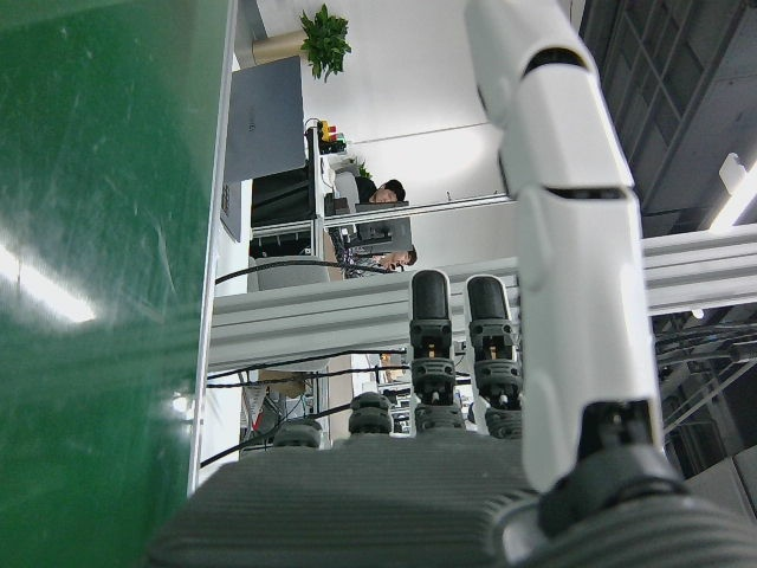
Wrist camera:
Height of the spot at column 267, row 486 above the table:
8.7 cm
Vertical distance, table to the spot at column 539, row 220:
14.2 cm
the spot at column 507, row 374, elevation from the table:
15.4 cm
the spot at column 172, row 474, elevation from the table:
0.0 cm
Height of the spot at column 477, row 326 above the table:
14.8 cm
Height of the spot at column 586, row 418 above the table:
14.3 cm
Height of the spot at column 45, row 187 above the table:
0.0 cm
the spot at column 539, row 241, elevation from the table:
14.2 cm
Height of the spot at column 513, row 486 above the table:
13.2 cm
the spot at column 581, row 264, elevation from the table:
14.7 cm
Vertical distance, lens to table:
11.6 cm
